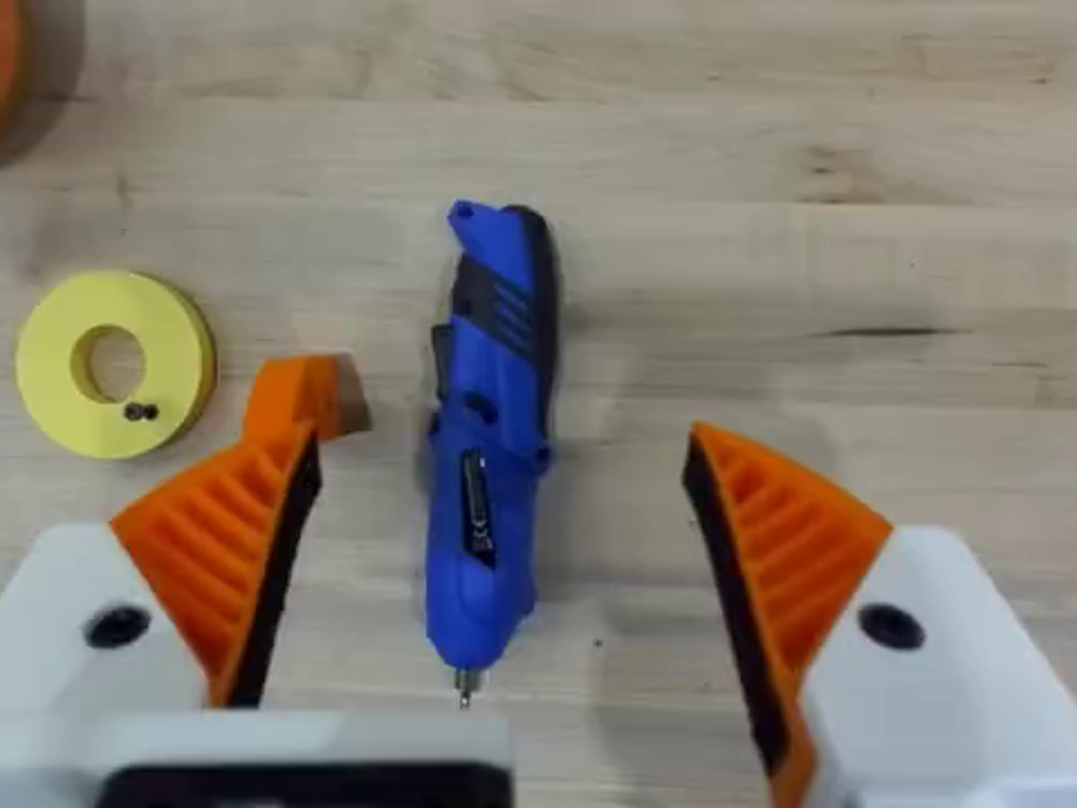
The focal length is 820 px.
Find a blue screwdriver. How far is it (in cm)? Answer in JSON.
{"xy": [494, 346], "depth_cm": 34.8}
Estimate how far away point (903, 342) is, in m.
0.376
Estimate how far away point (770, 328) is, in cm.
37.9
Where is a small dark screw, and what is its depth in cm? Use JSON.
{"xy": [140, 411], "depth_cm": 36.8}
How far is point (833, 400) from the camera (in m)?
0.379
